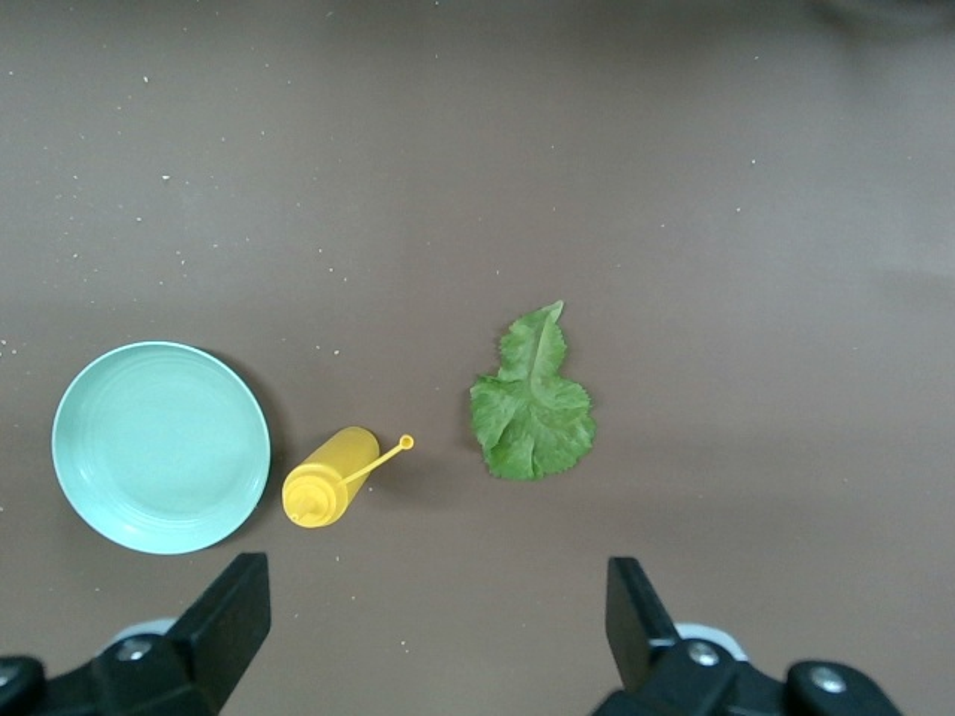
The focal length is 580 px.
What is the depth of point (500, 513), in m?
0.552
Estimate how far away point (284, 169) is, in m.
0.524
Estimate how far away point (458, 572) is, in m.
0.558
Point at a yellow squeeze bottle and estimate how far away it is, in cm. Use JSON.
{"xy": [323, 485], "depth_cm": 39.6}
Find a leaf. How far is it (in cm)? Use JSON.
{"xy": [531, 424], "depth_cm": 53.0}
